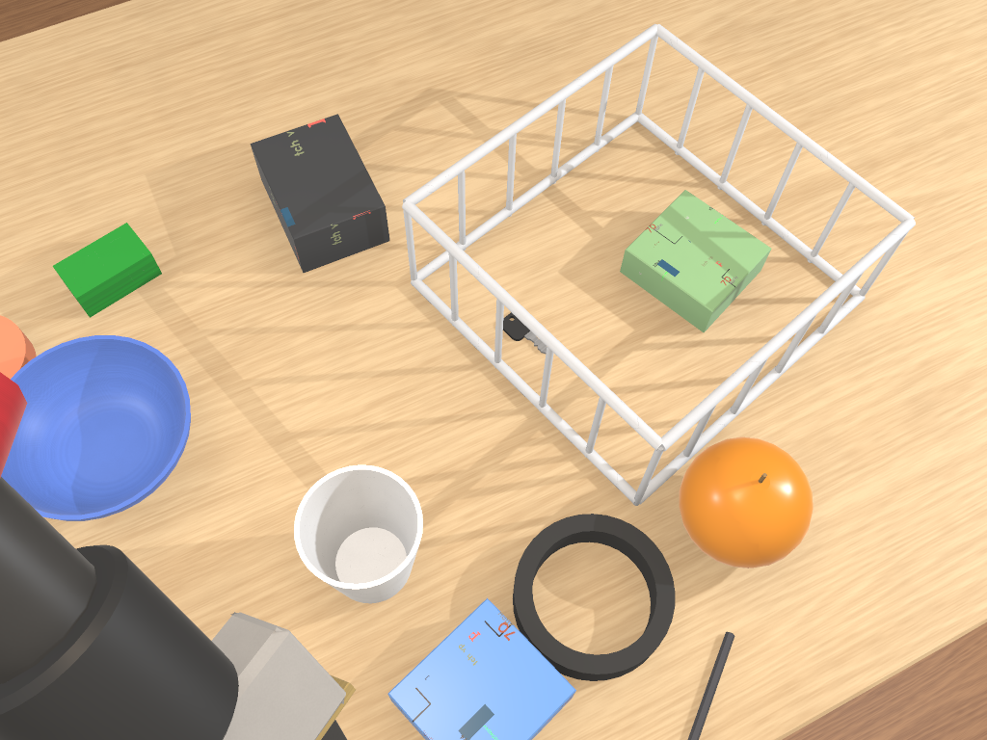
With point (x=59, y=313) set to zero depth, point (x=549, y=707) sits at -14.7 cm.
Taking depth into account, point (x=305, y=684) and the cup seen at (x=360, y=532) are 24.5 cm apart.
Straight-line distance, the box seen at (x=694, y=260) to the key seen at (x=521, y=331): 13.3 cm.
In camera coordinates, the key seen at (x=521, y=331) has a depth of 70.2 cm.
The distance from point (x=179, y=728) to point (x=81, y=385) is 39.4 cm.
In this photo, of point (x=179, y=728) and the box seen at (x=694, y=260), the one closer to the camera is point (x=179, y=728).
